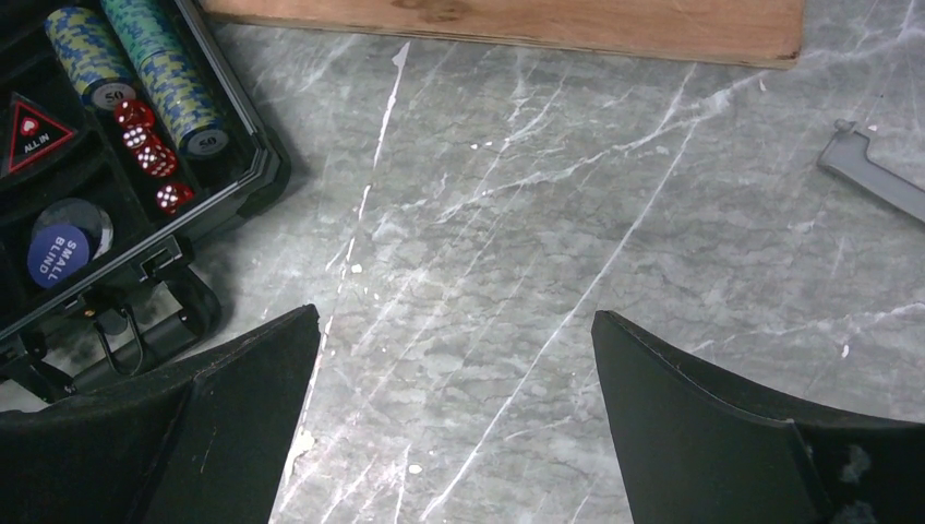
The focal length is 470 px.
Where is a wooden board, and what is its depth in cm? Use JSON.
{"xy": [730, 32], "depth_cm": 32.8}
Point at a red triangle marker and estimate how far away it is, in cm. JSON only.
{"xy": [39, 133], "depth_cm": 36.0}
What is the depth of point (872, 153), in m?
0.32
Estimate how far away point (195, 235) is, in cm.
32.1
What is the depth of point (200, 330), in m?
0.33
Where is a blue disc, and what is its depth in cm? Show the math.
Pixel: (59, 250)
Endpoints: (29, 270), (83, 233)
Span in pixels = sqrt((83 - 29)**2 + (270 - 233)**2) = 65 px
True span ~ 4.7 cm
Distance from the camera = focal length * true span / span in pixels = 470 * 4.7 / 65 = 34.0 cm
